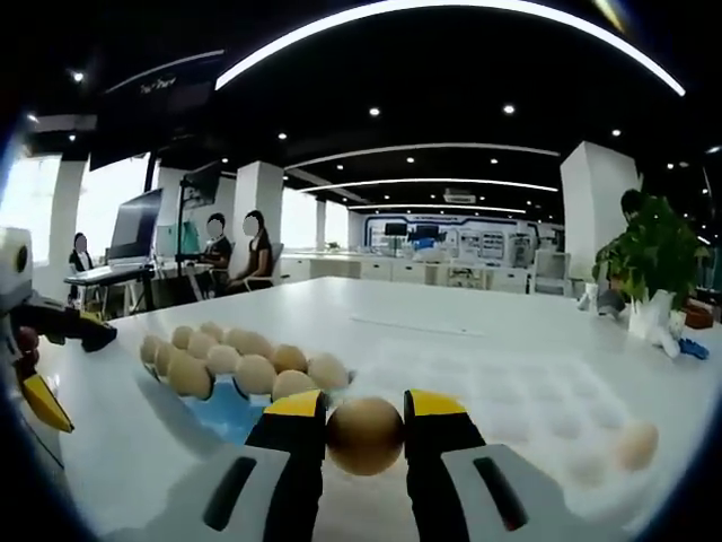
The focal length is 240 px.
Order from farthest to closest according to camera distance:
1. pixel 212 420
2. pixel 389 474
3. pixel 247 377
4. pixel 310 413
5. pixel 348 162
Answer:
pixel 348 162
pixel 247 377
pixel 212 420
pixel 389 474
pixel 310 413

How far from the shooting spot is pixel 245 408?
0.155 m

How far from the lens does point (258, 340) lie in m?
0.246

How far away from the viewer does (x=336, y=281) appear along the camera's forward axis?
3.554 feet

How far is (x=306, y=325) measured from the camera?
1.562 feet

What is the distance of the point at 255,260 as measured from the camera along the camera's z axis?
2.226m

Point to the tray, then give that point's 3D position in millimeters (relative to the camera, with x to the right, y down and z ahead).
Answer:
[229,409], at (-112, 107, 153)

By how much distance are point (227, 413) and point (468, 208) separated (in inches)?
257.27

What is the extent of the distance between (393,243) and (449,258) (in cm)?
295.5

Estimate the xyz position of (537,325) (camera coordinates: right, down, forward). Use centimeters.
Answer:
(42.2, 11.1, 46.5)

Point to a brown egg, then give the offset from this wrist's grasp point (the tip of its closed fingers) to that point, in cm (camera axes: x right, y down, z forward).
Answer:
(364, 436), offset (-1.1, 0.9, -4.4)

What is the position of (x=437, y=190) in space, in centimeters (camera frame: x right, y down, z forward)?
(184.5, -230.7, 562.0)

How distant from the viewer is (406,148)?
3718mm

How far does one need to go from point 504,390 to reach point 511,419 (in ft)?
0.159

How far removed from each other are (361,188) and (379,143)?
199.8 cm

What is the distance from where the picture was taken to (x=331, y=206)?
5.933 meters

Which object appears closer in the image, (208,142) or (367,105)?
(367,105)

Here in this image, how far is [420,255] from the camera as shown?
2.980 meters

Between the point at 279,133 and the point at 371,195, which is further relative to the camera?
the point at 371,195
